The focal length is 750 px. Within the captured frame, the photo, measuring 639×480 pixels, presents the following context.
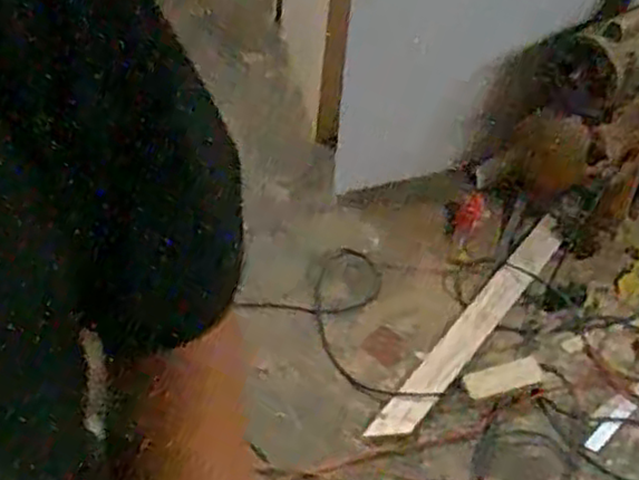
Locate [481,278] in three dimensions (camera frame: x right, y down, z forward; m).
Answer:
(0.385, 0.092, 1.829)

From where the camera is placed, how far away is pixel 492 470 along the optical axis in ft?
5.026

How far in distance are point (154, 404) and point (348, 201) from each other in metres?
1.559

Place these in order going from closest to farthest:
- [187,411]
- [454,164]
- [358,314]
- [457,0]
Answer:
[187,411] < [457,0] < [358,314] < [454,164]

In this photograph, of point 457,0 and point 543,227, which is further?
point 543,227

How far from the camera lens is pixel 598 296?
178.9cm

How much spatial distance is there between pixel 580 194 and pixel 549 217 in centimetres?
9.0

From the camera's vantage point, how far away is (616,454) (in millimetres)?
1573

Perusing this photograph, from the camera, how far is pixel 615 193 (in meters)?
1.894

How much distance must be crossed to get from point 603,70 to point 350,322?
0.806 meters

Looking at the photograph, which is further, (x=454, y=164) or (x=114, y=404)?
(x=454, y=164)

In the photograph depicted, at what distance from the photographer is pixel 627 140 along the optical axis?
182.2cm

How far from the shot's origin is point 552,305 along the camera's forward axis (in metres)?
1.776

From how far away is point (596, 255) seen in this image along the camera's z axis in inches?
73.92

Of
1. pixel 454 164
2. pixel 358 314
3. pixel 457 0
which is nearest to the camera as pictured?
pixel 457 0

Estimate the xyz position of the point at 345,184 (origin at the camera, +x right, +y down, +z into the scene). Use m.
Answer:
(0.066, -0.143, 1.952)

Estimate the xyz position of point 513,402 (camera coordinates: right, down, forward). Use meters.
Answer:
(0.412, 0.346, 1.634)

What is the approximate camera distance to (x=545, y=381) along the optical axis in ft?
5.474

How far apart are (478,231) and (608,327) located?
0.372 metres

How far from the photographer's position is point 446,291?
70.83 inches

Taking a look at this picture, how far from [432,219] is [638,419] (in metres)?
0.650

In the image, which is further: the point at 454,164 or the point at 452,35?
the point at 454,164

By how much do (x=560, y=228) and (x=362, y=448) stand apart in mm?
773
